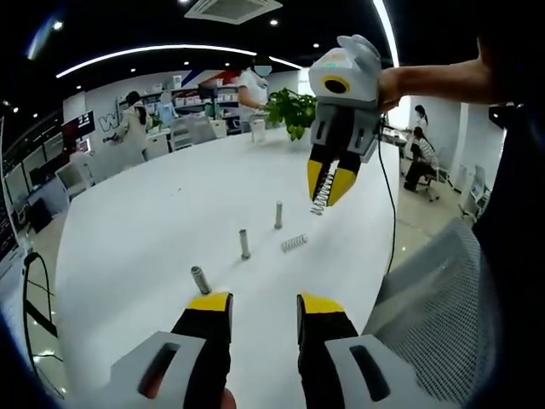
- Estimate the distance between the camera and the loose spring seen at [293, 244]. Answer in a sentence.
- Relative to the camera, the loose spring seen at [293, 244] sits at a depth of 331 millimeters.
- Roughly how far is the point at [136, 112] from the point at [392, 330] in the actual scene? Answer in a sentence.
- Between the point at [136, 112] and the point at [392, 330], the distance is 2734 millimeters.
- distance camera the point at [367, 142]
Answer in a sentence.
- The distance between the camera and the point at [367, 142] comes out to 167 millimeters.
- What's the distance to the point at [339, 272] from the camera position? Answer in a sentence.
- Along the camera's viewing axis, the point at [339, 272] is 273 millimeters out.
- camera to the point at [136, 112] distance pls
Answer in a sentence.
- The distance between the lens and the point at [136, 112] is 1565 millimeters.
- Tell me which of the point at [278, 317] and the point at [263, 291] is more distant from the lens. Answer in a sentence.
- Looking at the point at [278, 317] and the point at [263, 291], the one further back is the point at [263, 291].
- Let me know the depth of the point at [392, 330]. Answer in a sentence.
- The distance between the camera and the point at [392, 330] comes out to 189 millimeters.
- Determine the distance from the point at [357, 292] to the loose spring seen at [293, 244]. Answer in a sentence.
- The loose spring seen at [293, 244] lies at a distance from the point at [357, 292] of about 148 millimeters.
